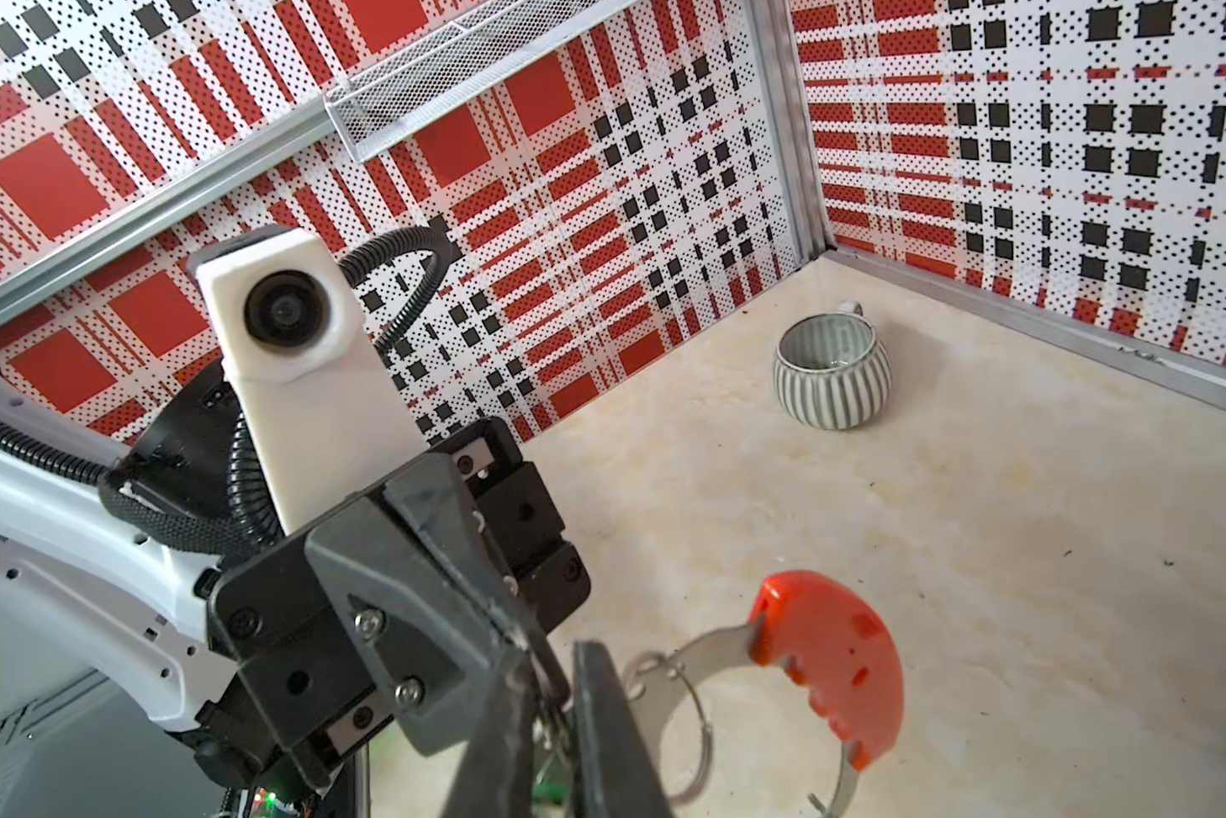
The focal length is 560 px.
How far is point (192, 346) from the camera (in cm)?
63.7
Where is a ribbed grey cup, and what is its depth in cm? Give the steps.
Position in the image: (825, 348)
Opposite edges: (809, 317), (852, 427)
Size in the image = √((852 − 809)² + (427 − 317)²) = 118 px
Physical size ≈ 10.8 cm
Depth = focal length × physical size ÷ size in the image = 560 × 10.8 ÷ 118 = 51.3 cm
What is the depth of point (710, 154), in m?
0.740
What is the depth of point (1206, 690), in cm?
31.0
